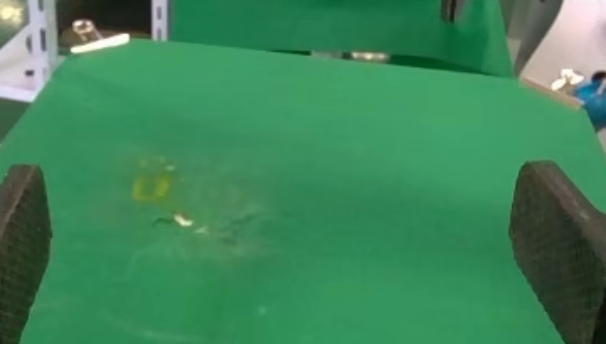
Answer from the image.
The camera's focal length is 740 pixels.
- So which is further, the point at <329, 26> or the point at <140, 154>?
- the point at <329, 26>
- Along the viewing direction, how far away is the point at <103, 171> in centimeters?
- 64.1 centimetres
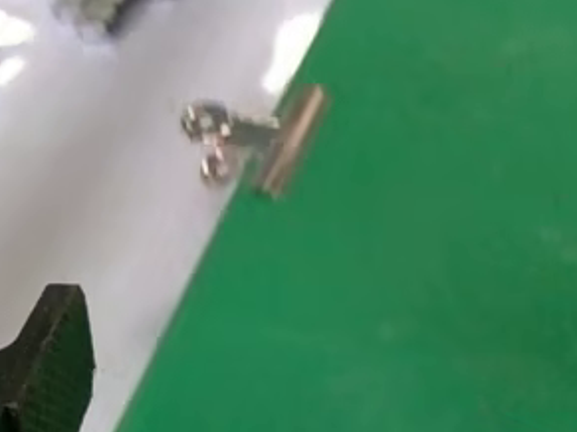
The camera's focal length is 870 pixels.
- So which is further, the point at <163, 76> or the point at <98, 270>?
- the point at <163, 76>
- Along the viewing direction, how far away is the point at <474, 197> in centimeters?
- 37.1 centimetres
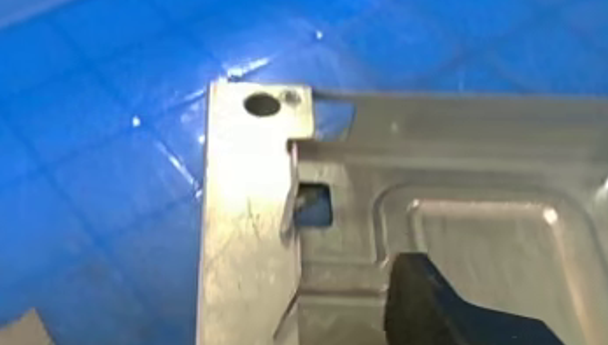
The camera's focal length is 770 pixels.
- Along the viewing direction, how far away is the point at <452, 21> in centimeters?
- 34.4 centimetres
